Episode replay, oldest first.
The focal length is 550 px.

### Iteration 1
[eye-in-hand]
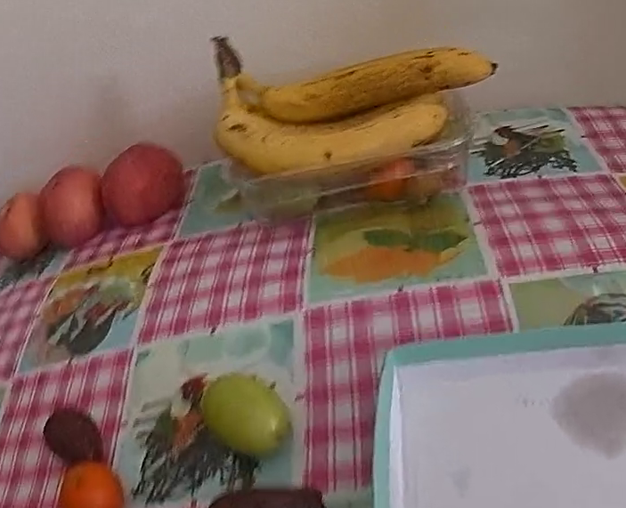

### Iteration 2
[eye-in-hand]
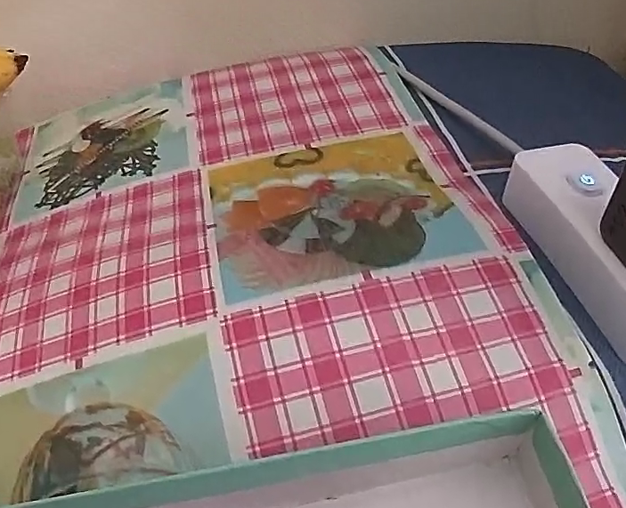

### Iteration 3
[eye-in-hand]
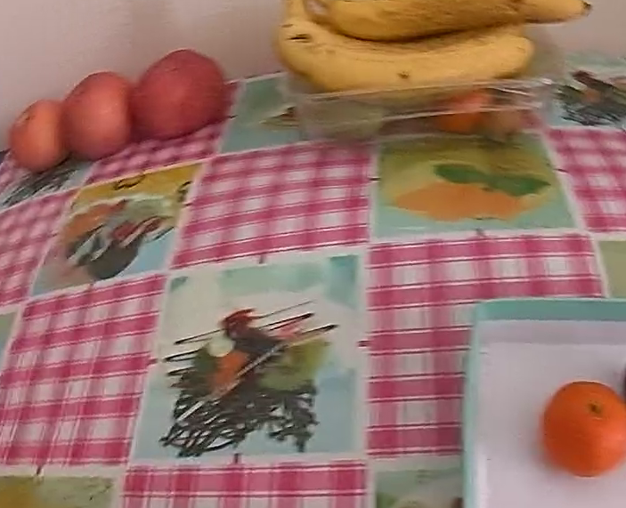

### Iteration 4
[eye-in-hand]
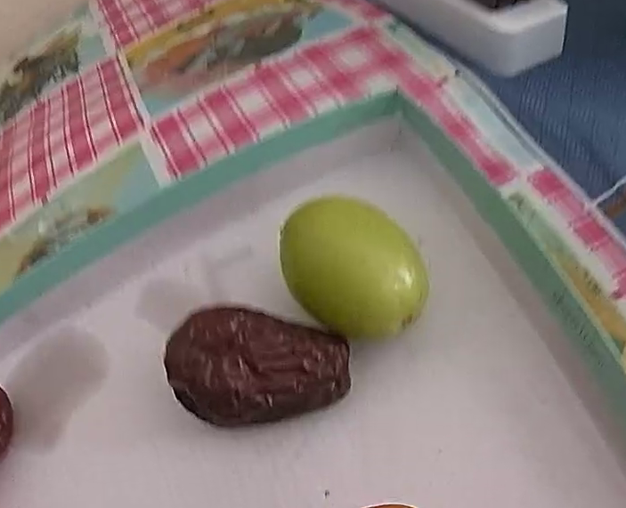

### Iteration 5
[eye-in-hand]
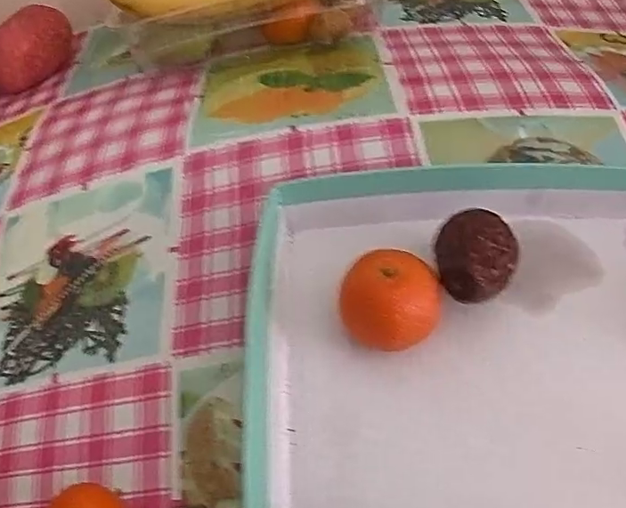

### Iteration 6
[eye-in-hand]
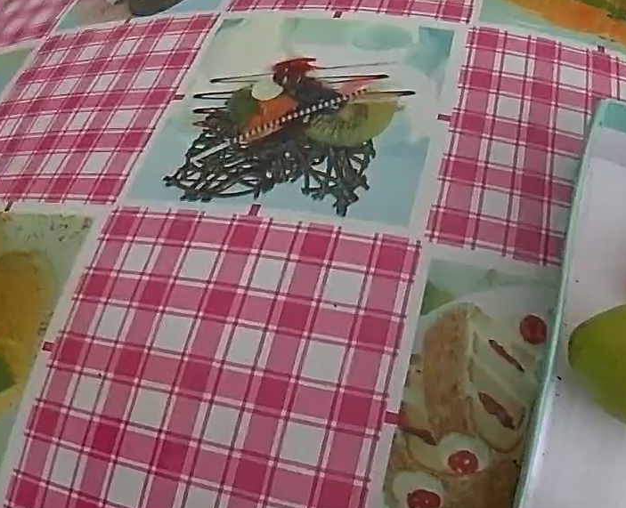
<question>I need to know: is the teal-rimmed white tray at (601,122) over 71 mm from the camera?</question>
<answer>yes</answer>
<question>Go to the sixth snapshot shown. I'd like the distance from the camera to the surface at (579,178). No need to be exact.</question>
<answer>roughly 149 mm</answer>
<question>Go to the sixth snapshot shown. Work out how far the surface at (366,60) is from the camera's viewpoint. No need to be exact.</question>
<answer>roughly 229 mm</answer>
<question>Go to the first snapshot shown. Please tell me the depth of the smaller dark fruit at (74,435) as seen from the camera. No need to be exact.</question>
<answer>roughly 286 mm</answer>
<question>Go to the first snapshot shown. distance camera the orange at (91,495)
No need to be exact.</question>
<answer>roughly 247 mm</answer>
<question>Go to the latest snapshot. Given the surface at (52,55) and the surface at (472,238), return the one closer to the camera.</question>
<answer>the surface at (472,238)</answer>
